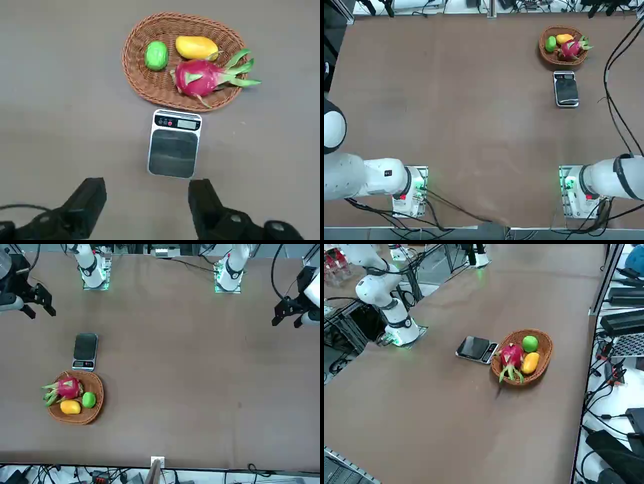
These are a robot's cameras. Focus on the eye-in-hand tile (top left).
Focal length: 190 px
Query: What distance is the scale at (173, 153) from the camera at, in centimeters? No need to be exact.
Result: Estimated at 59 centimeters.
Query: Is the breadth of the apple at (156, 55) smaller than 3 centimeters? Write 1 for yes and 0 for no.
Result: 0
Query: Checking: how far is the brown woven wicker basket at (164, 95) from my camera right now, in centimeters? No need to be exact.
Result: Estimated at 57 centimeters.
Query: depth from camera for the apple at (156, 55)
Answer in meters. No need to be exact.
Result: 0.51 meters from the camera.
